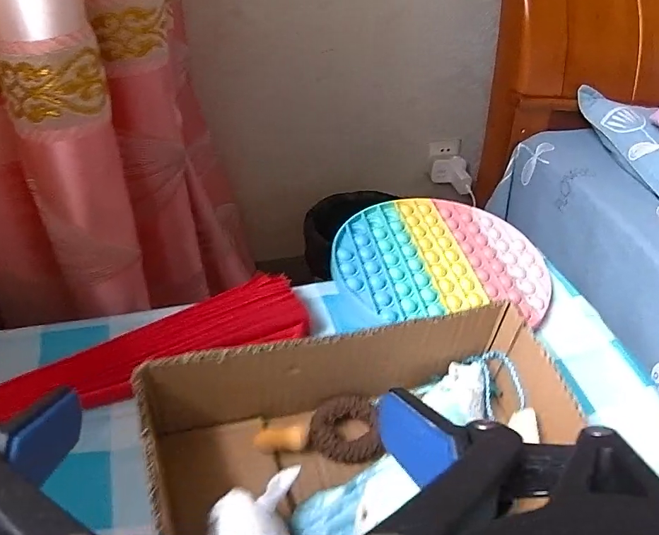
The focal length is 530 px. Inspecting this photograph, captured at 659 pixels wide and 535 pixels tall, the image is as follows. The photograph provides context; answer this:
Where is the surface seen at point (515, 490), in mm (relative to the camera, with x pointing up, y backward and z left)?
(-40, -87, -36)

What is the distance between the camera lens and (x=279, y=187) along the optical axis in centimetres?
113.7

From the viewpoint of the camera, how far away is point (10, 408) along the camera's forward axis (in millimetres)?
292

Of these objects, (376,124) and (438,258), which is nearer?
(438,258)

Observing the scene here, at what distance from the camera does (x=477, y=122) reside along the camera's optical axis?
3.942 ft

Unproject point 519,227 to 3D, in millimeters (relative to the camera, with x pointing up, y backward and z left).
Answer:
(80, -1039, -395)

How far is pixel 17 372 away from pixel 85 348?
5.6 centimetres

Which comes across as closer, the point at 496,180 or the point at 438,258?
the point at 438,258

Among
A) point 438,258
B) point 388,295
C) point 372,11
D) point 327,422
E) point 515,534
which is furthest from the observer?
point 372,11

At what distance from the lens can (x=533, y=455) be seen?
0.090 meters

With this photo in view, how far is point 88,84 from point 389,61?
0.830 m

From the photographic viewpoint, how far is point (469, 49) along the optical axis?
1077mm

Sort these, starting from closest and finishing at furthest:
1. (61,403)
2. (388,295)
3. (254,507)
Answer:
(61,403) < (254,507) < (388,295)

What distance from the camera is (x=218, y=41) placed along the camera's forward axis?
0.908 meters

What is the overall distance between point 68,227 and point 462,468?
1.296 feet

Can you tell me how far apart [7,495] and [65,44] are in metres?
0.331

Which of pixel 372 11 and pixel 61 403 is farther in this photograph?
pixel 372 11

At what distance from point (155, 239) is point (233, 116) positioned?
53.7cm

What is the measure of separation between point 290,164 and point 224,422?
2.860ft

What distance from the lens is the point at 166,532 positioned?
7.66 inches

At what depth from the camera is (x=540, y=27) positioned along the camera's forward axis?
897 millimetres

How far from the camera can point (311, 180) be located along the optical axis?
3.791ft

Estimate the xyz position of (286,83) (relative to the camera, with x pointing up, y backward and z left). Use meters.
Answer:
(0.364, -1.003, 0.078)
